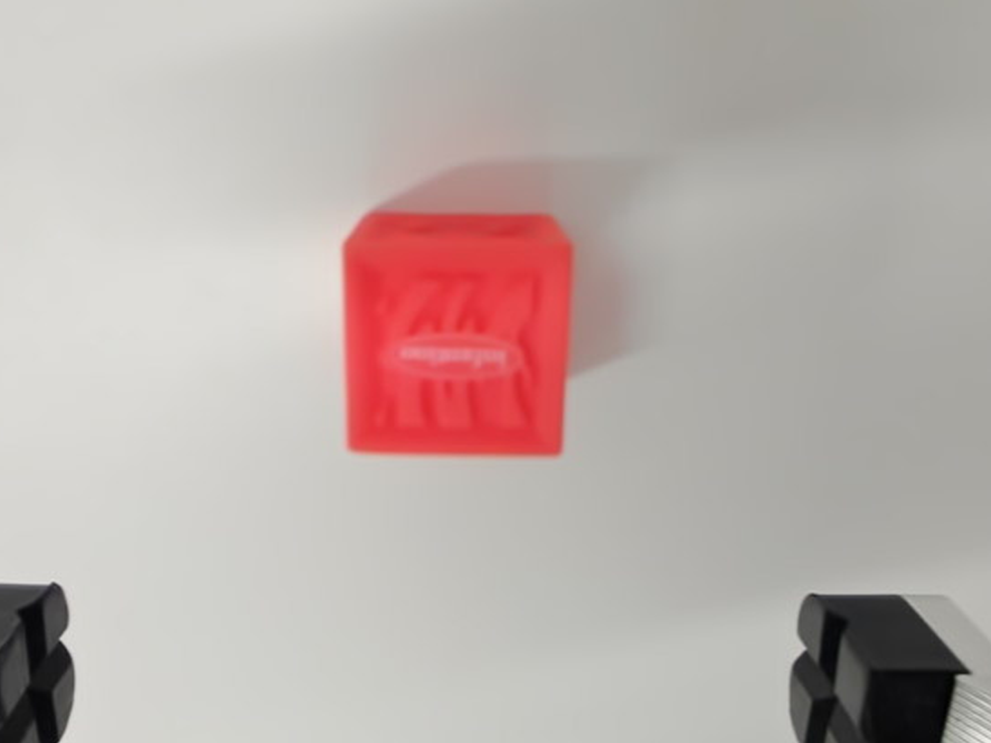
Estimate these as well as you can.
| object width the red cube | 5 cm |
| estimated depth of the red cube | 22 cm |
